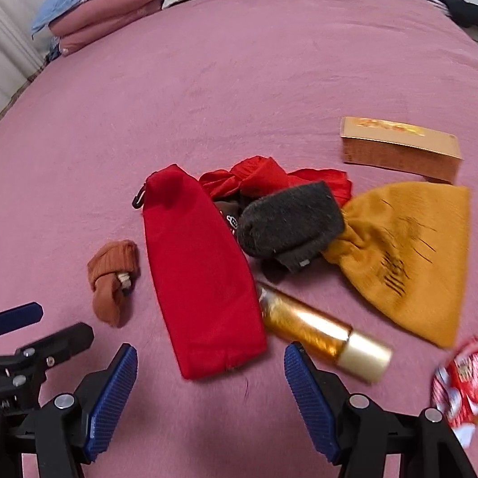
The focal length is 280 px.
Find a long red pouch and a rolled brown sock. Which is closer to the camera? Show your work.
Long red pouch: pixel (202, 281), depth: about 19.5 cm
Rolled brown sock: pixel (114, 281), depth: about 23.2 cm
Comparison: 19.5 < 23.2
Answer: long red pouch
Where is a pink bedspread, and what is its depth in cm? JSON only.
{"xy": [256, 65], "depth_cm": 32.8}
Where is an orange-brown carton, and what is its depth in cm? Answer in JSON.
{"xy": [399, 150], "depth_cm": 18.6}
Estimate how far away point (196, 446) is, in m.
0.185
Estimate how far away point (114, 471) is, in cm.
19.6
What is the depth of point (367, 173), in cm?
21.4
